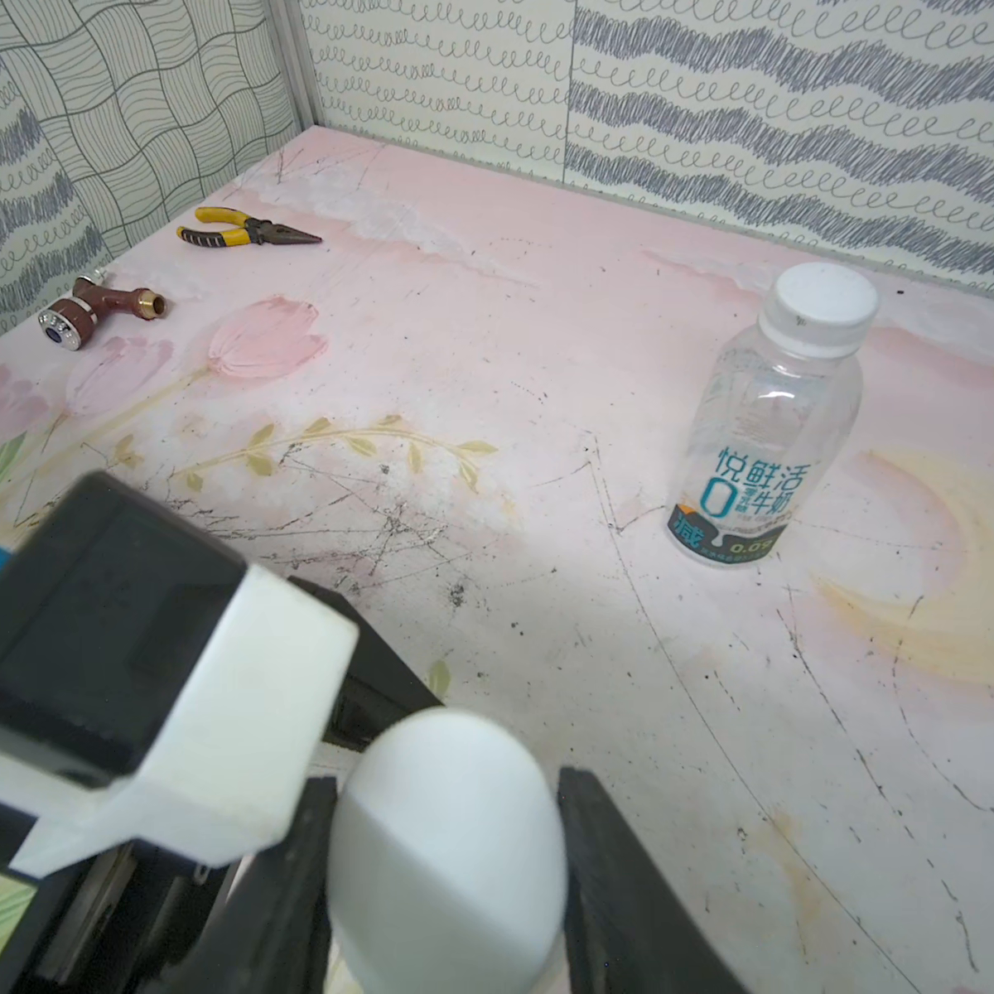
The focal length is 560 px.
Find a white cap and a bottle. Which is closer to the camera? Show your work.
White cap: at (822, 301), depth ~ 22.8 cm
Bottle: at (778, 408), depth ~ 25.0 cm
Comparison: 22.8 < 25.0
Closer to the camera: white cap
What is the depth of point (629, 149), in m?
0.577
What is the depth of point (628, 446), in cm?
40.3
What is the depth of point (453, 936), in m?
0.083
